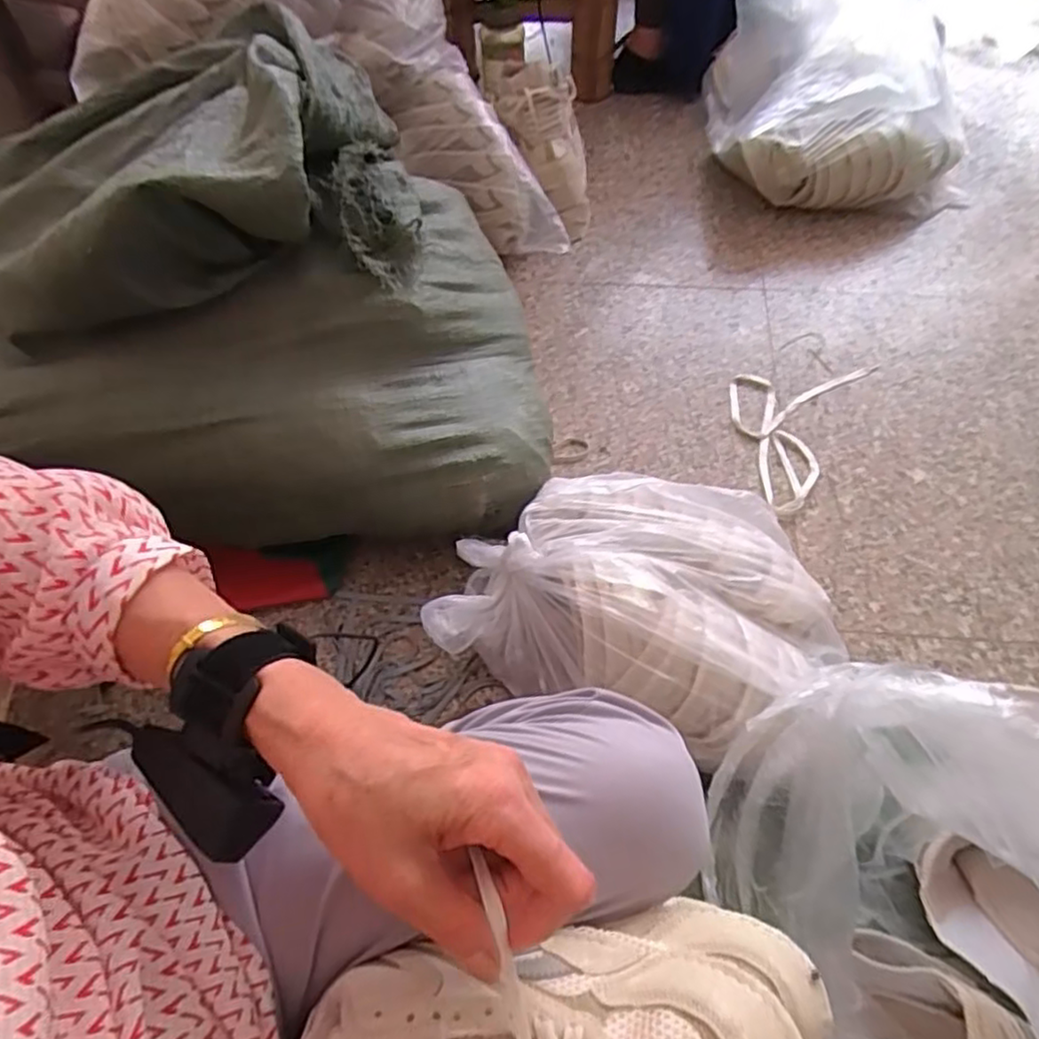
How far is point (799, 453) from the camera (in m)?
1.01
